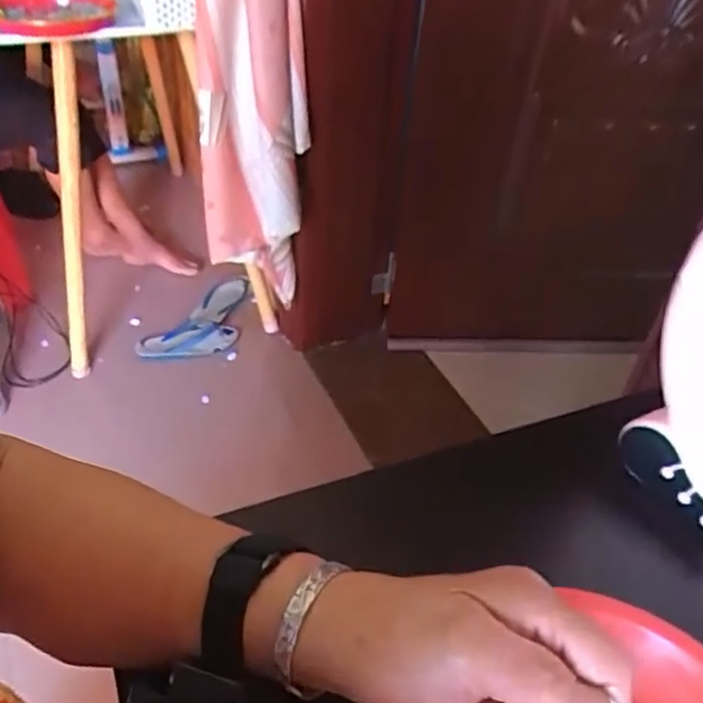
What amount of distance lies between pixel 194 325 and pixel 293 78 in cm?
71.1

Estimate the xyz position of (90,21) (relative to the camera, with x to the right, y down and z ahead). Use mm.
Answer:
(-437, -551, 1120)

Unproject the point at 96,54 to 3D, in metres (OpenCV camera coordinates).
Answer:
(-0.793, -0.921, 2.081)

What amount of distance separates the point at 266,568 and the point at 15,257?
149.6cm

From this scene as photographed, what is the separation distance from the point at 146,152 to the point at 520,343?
146.7cm

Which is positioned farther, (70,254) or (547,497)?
(70,254)

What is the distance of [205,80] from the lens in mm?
1174

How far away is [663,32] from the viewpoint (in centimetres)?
121.2

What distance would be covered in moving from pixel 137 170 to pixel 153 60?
0.493 m

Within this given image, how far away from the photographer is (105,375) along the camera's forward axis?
1594 millimetres

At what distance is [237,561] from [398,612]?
2.99 inches

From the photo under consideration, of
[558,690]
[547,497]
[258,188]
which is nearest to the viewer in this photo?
[558,690]

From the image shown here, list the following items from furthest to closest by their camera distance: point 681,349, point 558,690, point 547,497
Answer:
point 547,497 > point 681,349 > point 558,690

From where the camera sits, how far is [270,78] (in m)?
1.170

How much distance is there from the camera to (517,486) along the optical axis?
463mm

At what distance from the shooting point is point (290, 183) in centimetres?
126.2

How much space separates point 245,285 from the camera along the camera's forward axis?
71.36 inches

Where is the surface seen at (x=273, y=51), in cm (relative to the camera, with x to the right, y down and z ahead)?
(-12.8, -49.3, 110.7)

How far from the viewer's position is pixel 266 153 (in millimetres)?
1213

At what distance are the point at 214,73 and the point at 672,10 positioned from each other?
81.7 cm

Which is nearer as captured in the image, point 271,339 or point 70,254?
point 70,254

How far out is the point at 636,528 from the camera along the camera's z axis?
43.5cm

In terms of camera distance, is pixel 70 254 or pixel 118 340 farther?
pixel 118 340
